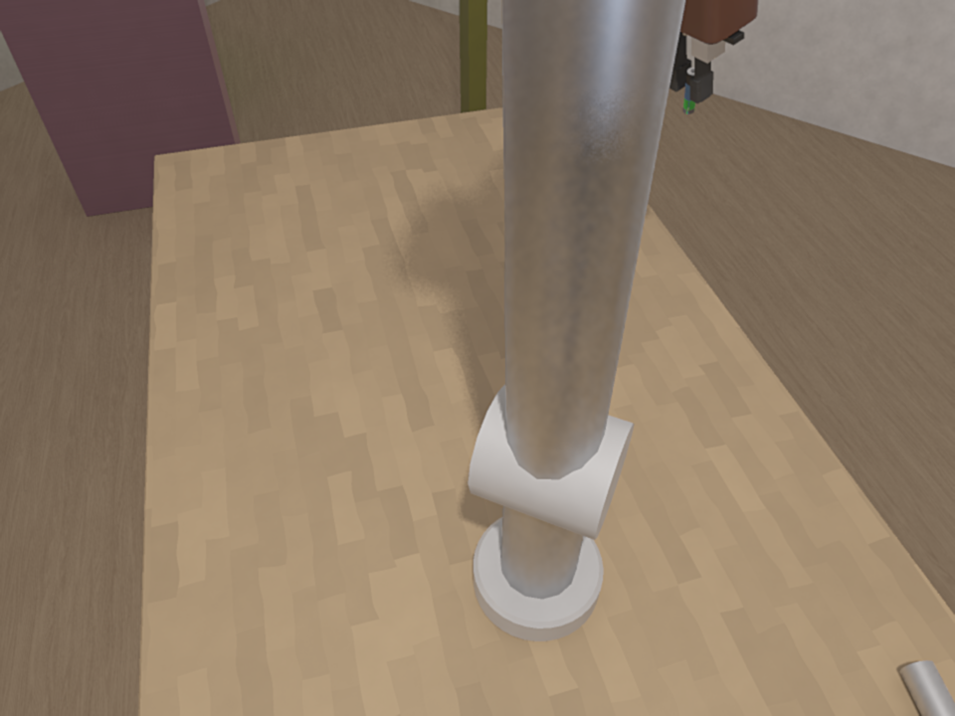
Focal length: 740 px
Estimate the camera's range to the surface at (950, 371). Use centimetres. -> 177.3 centimetres
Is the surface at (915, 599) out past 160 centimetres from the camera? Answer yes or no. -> no
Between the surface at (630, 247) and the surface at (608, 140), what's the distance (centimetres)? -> 7.0 centimetres
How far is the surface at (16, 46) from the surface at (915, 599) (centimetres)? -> 214.1 centimetres
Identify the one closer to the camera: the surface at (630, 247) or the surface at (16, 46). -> the surface at (630, 247)
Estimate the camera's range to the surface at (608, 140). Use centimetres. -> 28.8 centimetres
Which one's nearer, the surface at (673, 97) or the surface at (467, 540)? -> the surface at (467, 540)
